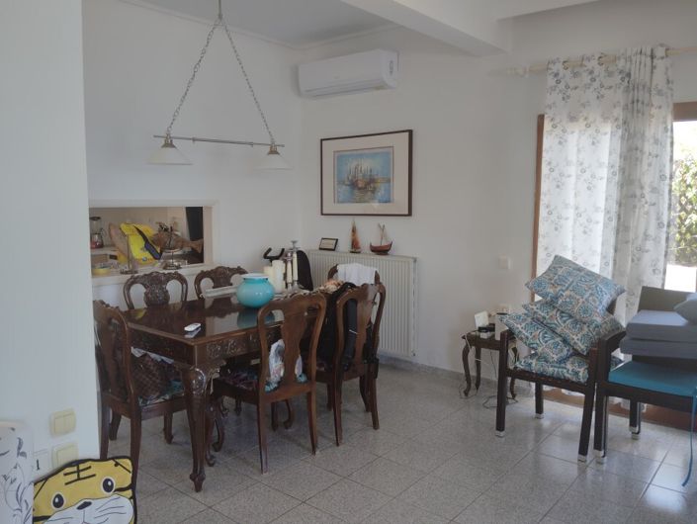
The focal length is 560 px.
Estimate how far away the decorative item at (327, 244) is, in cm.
571.7
